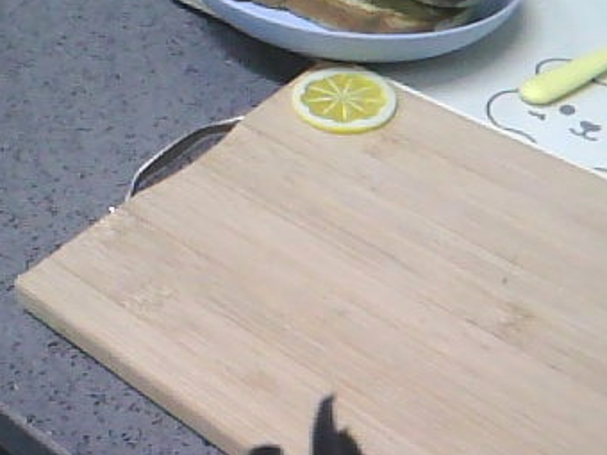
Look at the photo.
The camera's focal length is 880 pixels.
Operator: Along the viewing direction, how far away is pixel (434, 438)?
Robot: The camera is 33.6 cm from pixel (434, 438).
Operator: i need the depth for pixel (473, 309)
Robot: Around 38.5 cm.
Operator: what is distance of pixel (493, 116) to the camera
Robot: I'd say 51.3 cm.
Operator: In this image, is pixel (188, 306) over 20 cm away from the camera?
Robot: Yes.
